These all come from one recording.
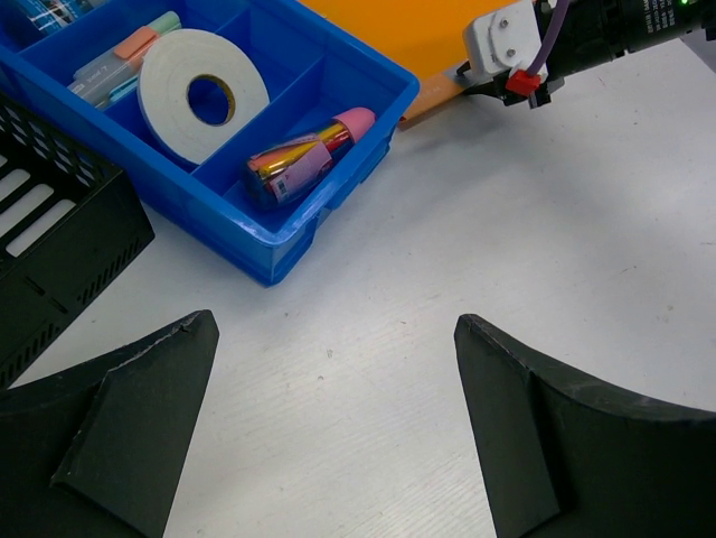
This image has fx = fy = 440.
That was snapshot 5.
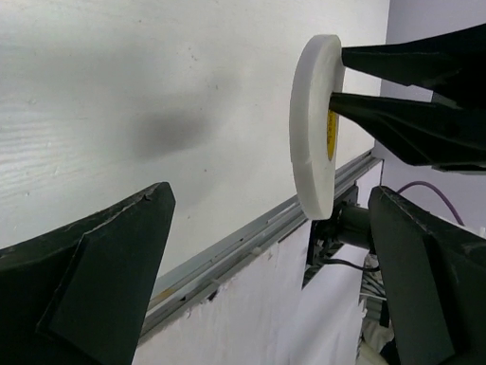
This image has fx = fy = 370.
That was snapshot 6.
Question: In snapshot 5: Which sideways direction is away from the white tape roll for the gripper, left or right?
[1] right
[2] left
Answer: [1]

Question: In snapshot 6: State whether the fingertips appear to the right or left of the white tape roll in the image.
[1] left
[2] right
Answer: [1]

